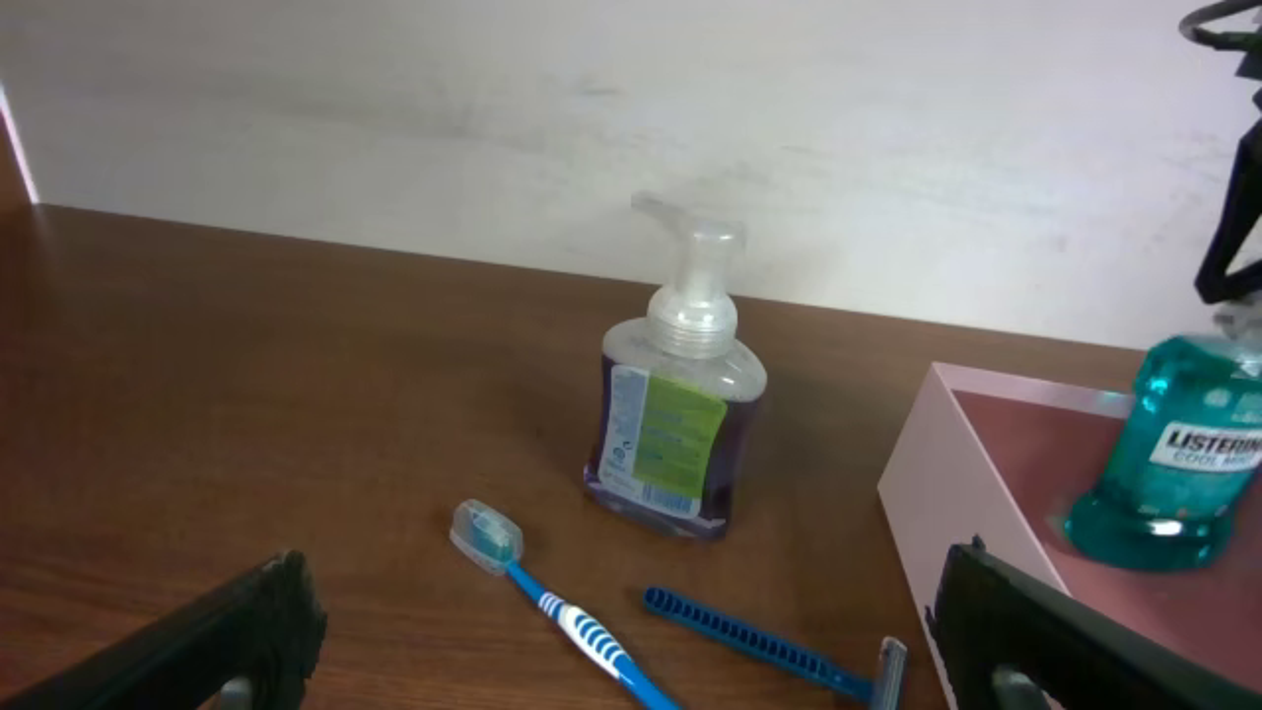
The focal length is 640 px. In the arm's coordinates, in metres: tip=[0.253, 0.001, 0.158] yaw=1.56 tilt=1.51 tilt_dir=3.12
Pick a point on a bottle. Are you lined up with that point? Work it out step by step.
Bottle: pixel (685, 377)
Where the gripper would land if lowered straight down: below the image
Error right in the image ≈ 0.034 m
Error up in the image ≈ 0.182 m
Image right, in the arm's axes = (cos(yaw), sin(yaw)) = (cos(1.56), sin(1.56)) = (0.011, 1.000)
Image up, in the arm's axes = (-sin(yaw), cos(yaw)) = (-1.000, 0.011)
Move = error right · image right + error up · image up = 0.034 · (0.011, 1.000) + 0.182 · (-1.000, 0.011) = (-0.182, 0.036) m
Target = tip + move = (0.253, 0.001) + (-0.182, 0.036) = (0.071, 0.037) m
Length of the move = √((-0.182)² + 0.036²) = 0.186 m
Lined up (within 0.02 m)? 0.186 ≥ 0.02, so no
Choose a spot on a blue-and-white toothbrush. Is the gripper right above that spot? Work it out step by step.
Blue-and-white toothbrush: pixel (484, 531)
Where the gripper would land if lowered straight down: below the image
Error right in the image ≈ -0.050 m
Error up in the image ≈ 0.154 m
Image right, in the arm's axes = (cos(yaw), sin(yaw)) = (cos(1.56), sin(1.56)) = (0.011, 1.000)
Image up, in the arm's axes = (-sin(yaw), cos(yaw)) = (-1.000, 0.011)
Move = error right · image right + error up · image up = -0.050 · (0.011, 1.000) + 0.154 · (-1.000, 0.011) = (-0.155, -0.048) m
Target = tip + move = (0.253, 0.001) + (-0.155, -0.048) = (0.098, -0.047) m
Length of the move = √((-0.155)² + (-0.048)²) = 0.162 m
Lined up (within 0.02 m)? 0.162 ≥ 0.02, so no
